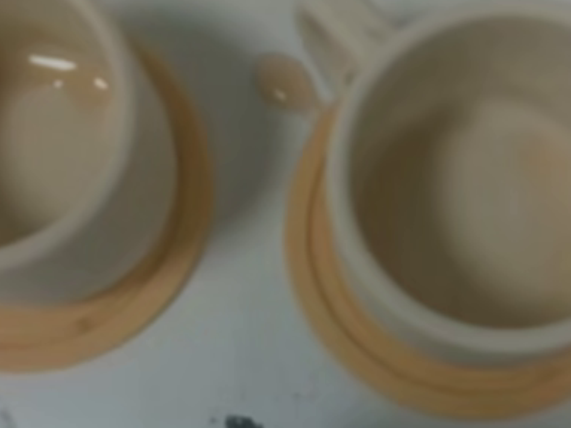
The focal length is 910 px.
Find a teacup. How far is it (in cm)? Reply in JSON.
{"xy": [513, 181], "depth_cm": 17.0}
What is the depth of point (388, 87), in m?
0.14
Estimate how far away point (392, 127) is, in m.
0.16
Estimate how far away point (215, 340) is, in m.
0.17
